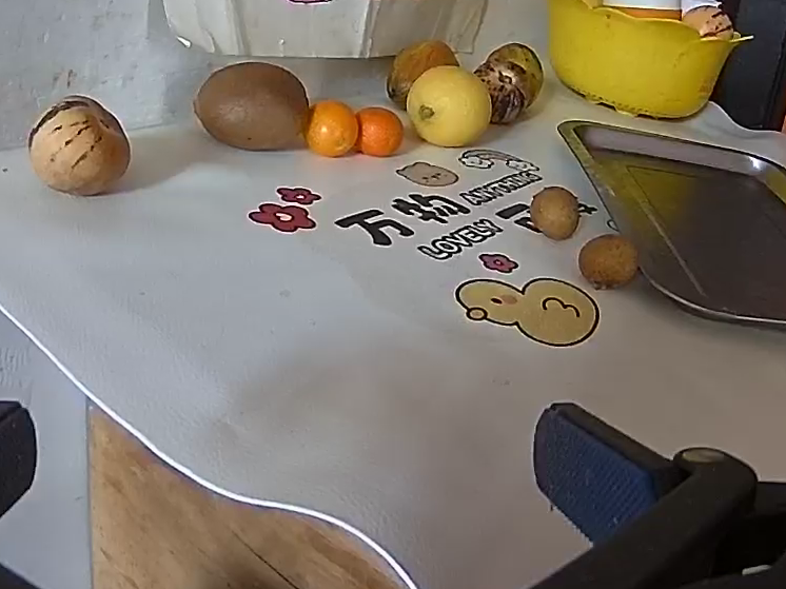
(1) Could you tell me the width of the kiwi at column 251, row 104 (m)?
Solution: 0.067 meters
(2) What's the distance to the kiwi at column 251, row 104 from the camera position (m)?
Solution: 0.441 meters
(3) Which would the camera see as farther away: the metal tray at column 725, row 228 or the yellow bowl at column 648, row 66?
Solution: the yellow bowl
